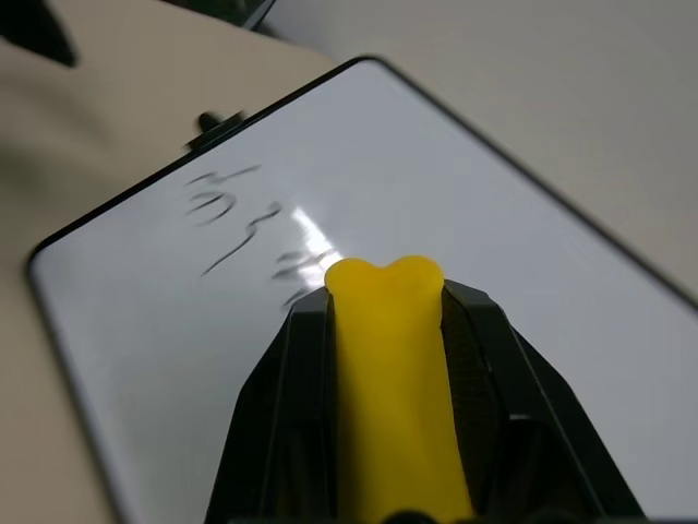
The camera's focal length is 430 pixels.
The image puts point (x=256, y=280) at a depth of 17 cm.
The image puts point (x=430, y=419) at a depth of 8 cm.
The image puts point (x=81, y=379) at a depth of 16 cm.
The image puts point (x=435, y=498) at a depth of 8 cm.
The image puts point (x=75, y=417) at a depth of 16 cm.
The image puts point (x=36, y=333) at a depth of 17 cm.
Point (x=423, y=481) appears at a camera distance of 8 cm.
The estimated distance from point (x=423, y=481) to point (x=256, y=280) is 11 cm.
